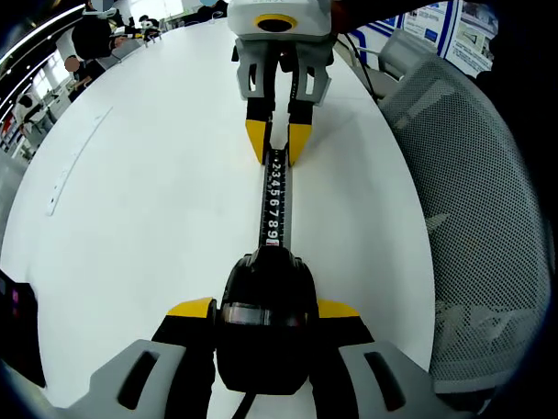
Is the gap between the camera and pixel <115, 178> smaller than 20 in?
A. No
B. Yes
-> B.
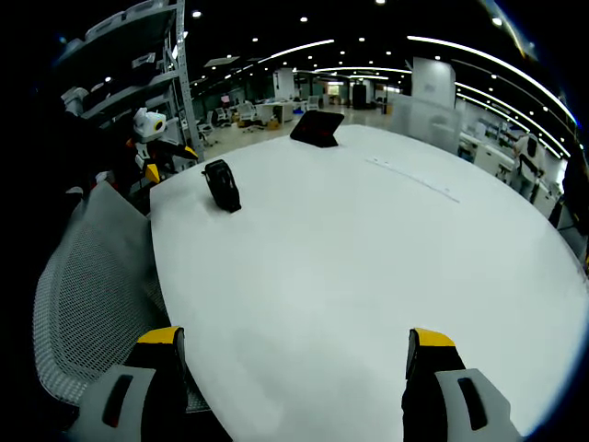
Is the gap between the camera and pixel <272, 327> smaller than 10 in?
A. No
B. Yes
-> B.
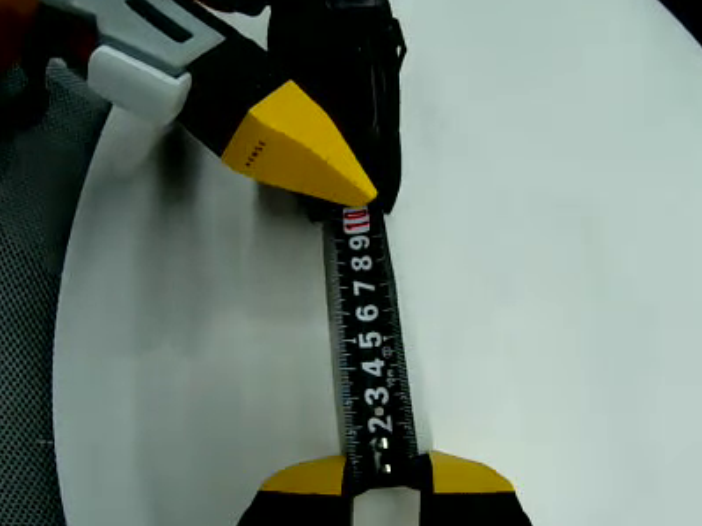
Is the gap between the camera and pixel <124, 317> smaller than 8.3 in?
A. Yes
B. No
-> A.
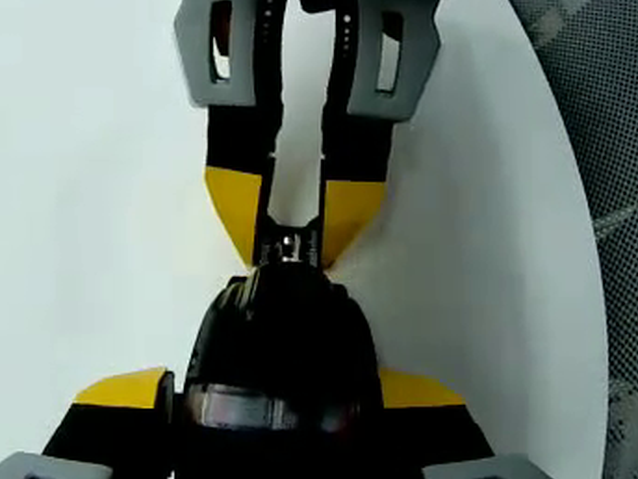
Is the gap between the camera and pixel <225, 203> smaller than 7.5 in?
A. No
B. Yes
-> B.
